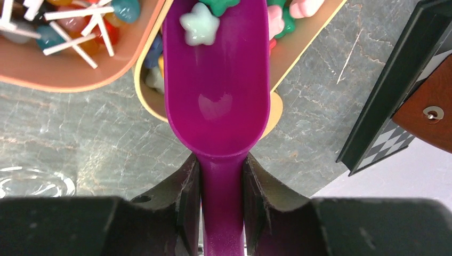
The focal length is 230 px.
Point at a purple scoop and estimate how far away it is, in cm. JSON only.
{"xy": [216, 90], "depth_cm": 15.0}
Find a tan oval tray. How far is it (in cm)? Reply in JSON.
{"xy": [298, 45], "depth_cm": 16.6}
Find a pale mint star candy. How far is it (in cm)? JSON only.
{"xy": [199, 24], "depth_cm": 12.7}
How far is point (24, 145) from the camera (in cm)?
17.5
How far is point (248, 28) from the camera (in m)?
0.135
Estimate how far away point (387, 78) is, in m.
0.309
